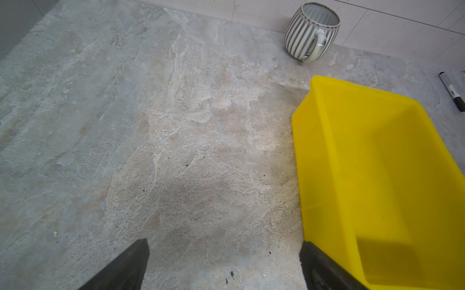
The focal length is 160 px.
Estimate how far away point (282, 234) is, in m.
0.194
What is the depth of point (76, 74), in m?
0.245
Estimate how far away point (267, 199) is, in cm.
21.0
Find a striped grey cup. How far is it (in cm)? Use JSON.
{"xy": [312, 30], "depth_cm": 29.9}
